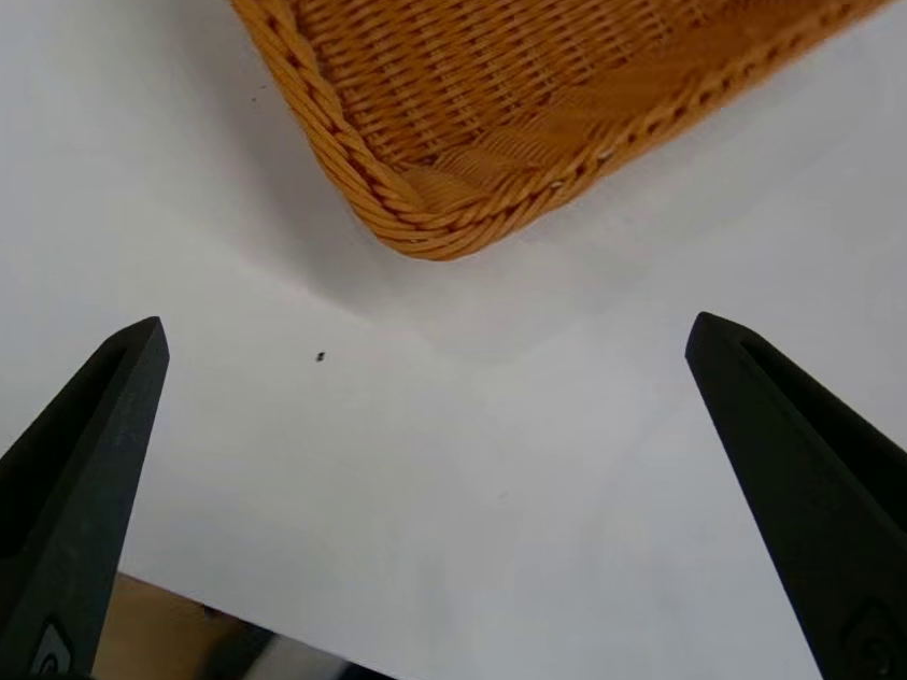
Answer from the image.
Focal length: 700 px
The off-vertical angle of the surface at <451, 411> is 90°.
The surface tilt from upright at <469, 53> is 89°.
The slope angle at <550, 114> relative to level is 66°.
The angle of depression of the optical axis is 72°.
